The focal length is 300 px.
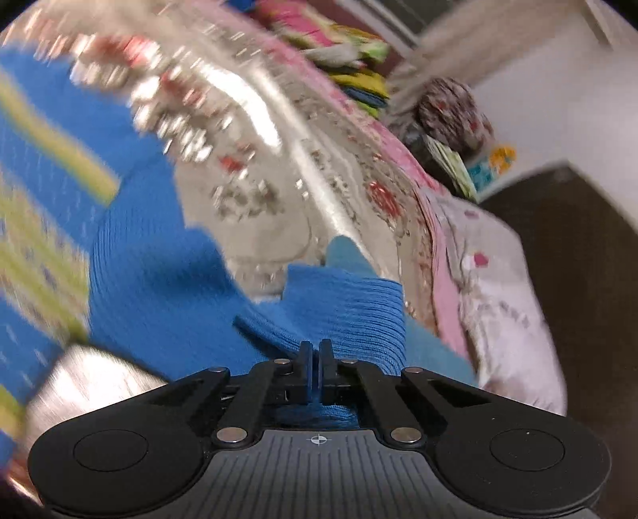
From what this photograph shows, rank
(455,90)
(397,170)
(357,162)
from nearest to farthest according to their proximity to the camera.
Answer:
1. (357,162)
2. (397,170)
3. (455,90)

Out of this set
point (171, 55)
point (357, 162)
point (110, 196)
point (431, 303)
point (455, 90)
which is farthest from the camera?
point (455, 90)

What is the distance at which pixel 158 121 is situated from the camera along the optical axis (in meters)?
0.24

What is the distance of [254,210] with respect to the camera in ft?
0.93

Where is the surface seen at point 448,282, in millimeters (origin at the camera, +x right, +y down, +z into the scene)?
(249, 13, 539)

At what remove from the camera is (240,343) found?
182mm

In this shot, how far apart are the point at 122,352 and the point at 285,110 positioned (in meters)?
0.46

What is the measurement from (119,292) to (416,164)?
1074 millimetres

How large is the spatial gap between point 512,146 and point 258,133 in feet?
5.33

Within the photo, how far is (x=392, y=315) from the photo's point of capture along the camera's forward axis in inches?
7.43

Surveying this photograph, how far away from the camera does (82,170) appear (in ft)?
0.50

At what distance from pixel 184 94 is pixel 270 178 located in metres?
0.16

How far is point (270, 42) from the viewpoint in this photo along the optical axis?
27.41 inches

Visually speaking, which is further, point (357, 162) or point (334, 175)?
point (357, 162)

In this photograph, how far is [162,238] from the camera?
0.548ft

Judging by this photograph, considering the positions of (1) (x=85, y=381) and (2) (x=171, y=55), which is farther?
(2) (x=171, y=55)

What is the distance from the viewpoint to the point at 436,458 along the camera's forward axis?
0.05 m

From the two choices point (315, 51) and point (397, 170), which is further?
point (315, 51)

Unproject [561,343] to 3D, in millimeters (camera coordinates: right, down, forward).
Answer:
(655, 183, 595)

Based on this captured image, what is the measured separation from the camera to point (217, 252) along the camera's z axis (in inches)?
6.94

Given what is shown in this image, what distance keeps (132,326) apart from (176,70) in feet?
1.19

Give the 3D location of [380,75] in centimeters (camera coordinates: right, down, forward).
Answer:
(36.2, -119.7, 146.5)

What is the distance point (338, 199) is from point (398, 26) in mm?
1863
